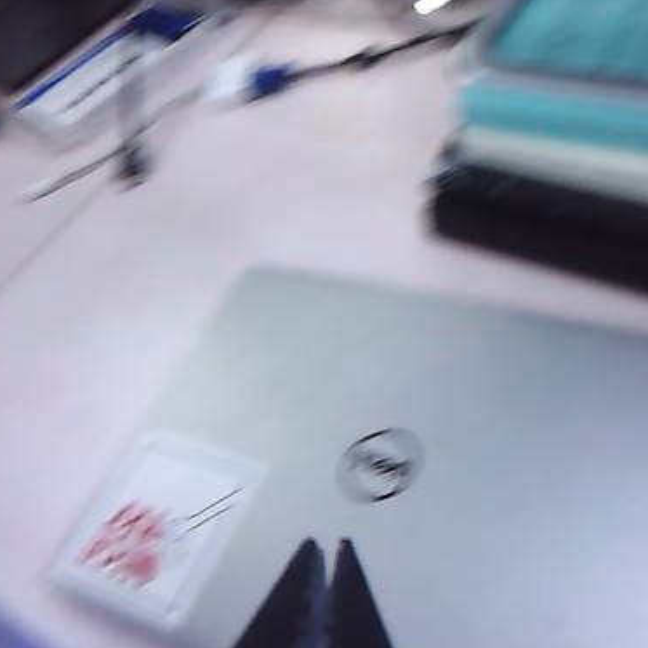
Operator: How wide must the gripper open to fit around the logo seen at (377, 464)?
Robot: 4.6 cm
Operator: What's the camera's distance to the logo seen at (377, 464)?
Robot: 43.1 cm
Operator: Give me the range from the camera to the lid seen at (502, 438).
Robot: 42.4 cm
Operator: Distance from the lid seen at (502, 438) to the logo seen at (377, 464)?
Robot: 7.0 cm
